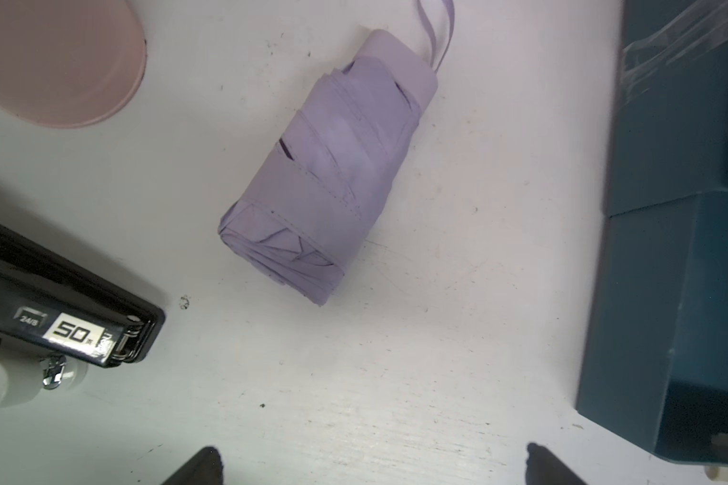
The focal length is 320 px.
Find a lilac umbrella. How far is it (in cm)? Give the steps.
Position in the image: (297, 224)
Edges: (301, 109), (395, 174)
Size in the image = sqrt((395 - 301)^2 + (174 - 109)^2) = 114 px
Real size: about 6.4 cm
Distance = focal length * real size / size in the image = 320 * 6.4 / 114 = 18.0 cm
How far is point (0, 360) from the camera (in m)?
0.15
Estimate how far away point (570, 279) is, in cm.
24.7
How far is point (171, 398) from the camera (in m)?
0.20
